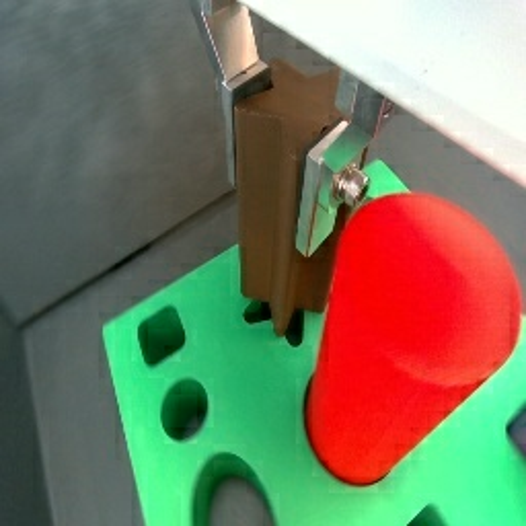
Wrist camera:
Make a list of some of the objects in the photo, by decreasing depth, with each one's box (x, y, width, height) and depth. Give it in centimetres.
1. green shape sorter board: [105, 247, 421, 279]; 19.0 cm
2. red cylinder: [306, 193, 214, 292]; 8.6 cm

